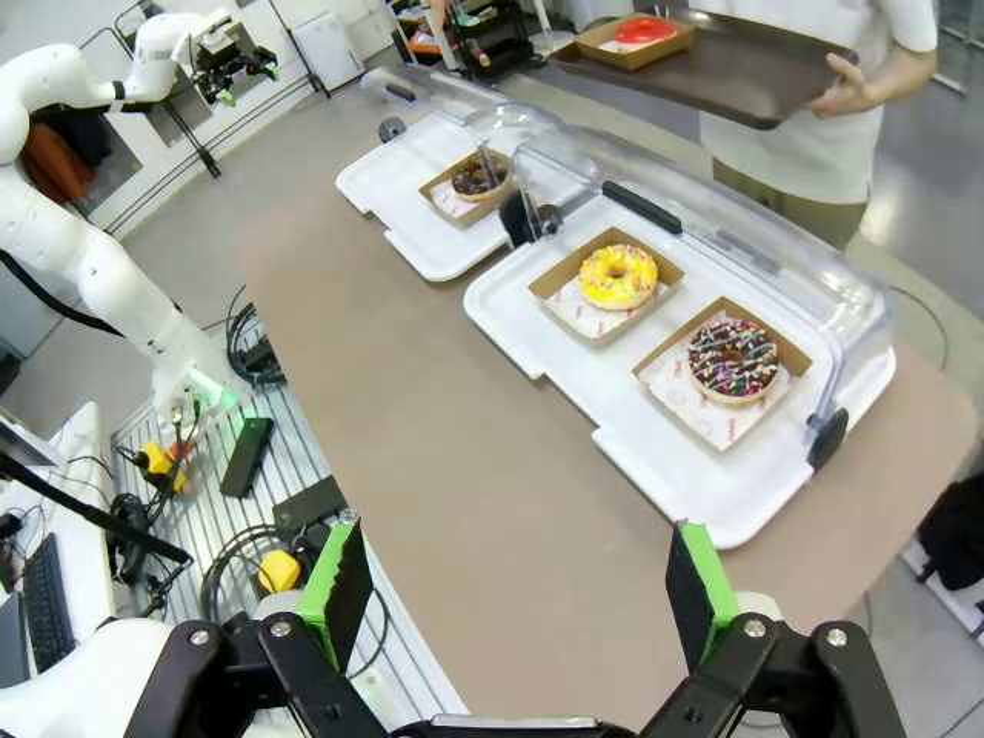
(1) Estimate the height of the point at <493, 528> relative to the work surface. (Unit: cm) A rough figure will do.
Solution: 0 centimetres
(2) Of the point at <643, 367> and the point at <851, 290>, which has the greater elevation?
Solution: the point at <851, 290>
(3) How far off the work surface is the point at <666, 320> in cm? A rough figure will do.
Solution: 2 centimetres
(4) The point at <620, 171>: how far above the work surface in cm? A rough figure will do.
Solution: 19 centimetres
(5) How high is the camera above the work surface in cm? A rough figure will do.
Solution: 51 centimetres
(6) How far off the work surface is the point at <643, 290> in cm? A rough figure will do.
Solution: 3 centimetres
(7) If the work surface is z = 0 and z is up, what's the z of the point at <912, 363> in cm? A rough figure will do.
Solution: 0 centimetres
